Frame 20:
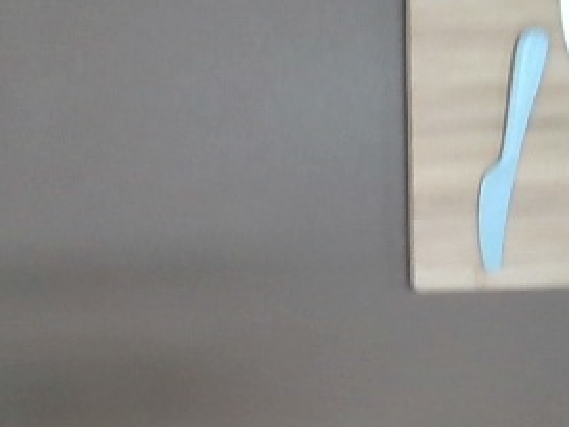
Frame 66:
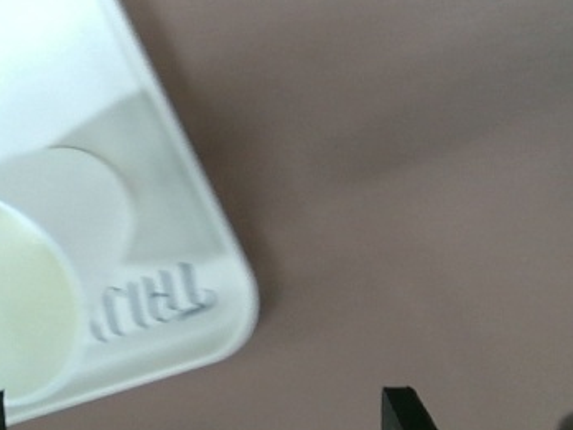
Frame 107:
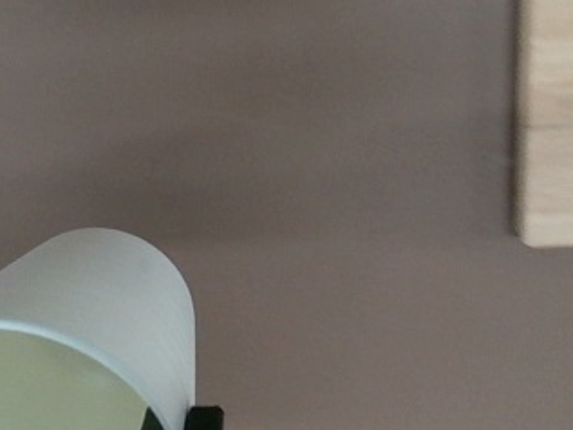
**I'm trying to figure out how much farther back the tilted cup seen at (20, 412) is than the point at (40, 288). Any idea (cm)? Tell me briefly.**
4.3 cm, approximately.

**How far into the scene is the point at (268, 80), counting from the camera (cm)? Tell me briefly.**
Looks like 30.5 cm.

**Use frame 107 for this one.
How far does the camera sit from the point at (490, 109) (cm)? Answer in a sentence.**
The point at (490, 109) sits about 30.5 cm away.

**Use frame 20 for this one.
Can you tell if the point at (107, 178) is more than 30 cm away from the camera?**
yes

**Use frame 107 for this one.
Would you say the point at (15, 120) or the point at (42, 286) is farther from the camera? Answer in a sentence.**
The point at (15, 120) is further away.

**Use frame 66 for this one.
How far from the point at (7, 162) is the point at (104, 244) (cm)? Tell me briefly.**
Close to 6.2 cm.

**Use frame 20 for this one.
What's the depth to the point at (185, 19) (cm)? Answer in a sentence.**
The depth is 59.1 cm.

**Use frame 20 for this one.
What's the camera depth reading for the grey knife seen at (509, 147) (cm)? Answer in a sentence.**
It's 59.2 cm away.

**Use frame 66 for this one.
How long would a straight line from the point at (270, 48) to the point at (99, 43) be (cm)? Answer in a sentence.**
I get 6.7 cm.

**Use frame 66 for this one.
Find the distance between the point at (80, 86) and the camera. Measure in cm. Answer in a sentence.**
The point at (80, 86) sits about 24.6 cm away.

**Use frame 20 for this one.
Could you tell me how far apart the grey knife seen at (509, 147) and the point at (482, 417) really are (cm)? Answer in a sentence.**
It comes to 20.4 cm.

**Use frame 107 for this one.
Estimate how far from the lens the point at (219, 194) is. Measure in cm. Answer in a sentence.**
It's roughly 32.8 cm from the lens.

